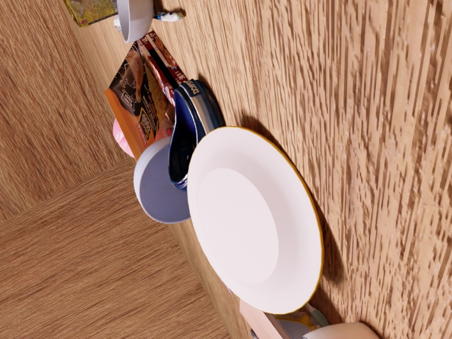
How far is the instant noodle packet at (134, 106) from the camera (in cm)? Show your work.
Endpoints: (128, 52), (168, 135)
Physical span ≈ 16.2 cm
Span in the image = sqrt((168 - 128)^2 + (135 - 52)^2) = 92 px
Focal length ≈ 590 px
Depth = focal length * physical span / span in the image = 590 * 16.2 / 92 = 103.9 cm
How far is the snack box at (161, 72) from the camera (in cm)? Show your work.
Endpoints: (136, 41), (173, 97)
Physical span ≈ 10.9 cm
Span in the image = sqrt((173 - 136)^2 + (97 - 41)^2) = 67 px
Depth = focal length * physical span / span in the image = 590 * 10.9 / 67 = 96.0 cm
